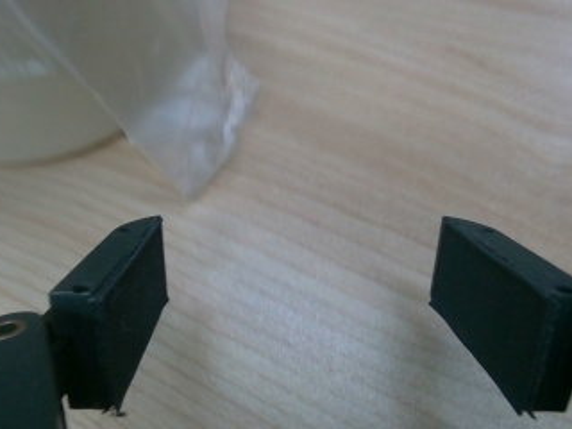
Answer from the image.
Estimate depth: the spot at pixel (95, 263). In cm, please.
About 7.2 cm.

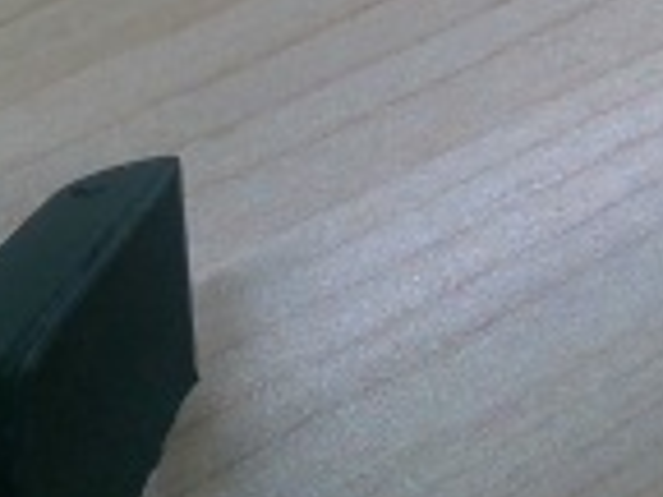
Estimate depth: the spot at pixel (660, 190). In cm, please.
About 12.2 cm.

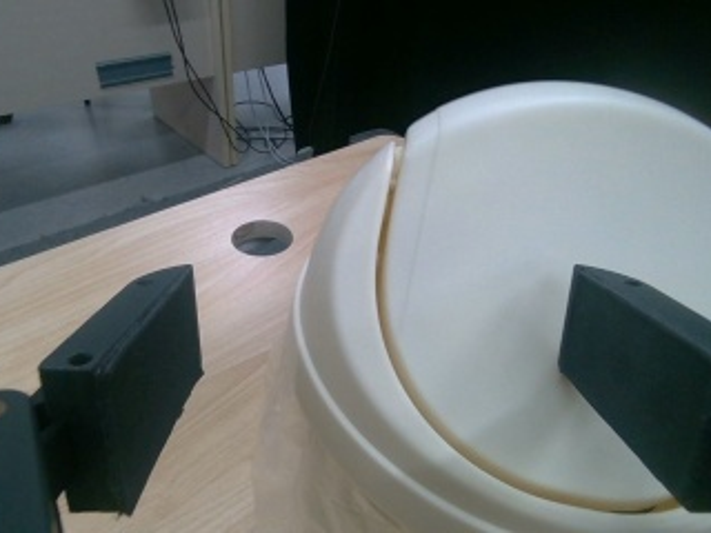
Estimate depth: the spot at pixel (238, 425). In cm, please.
About 25.9 cm.

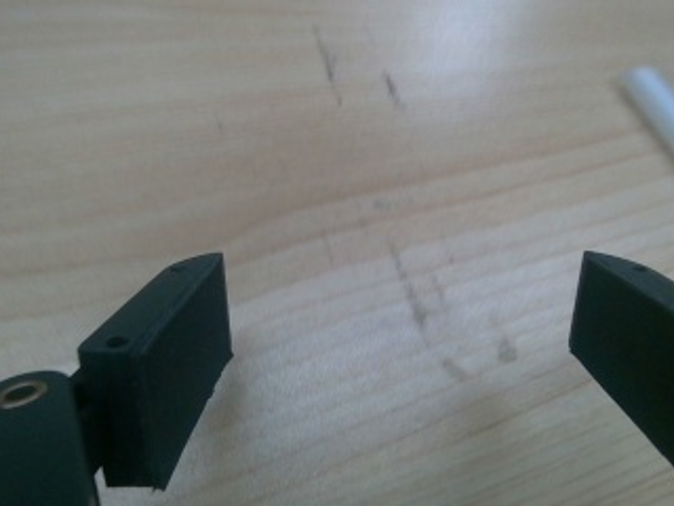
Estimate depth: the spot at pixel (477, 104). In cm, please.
About 17.0 cm.

